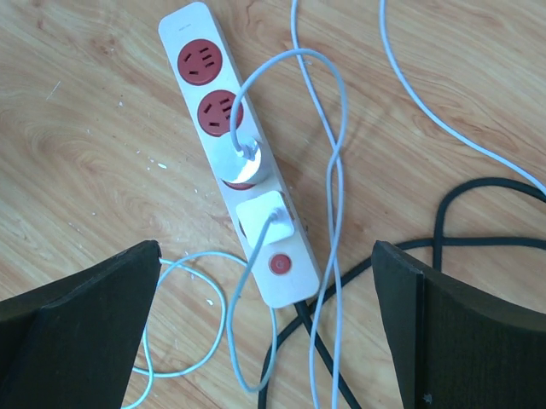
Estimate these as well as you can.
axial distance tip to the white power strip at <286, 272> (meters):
0.057
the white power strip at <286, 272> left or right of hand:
right
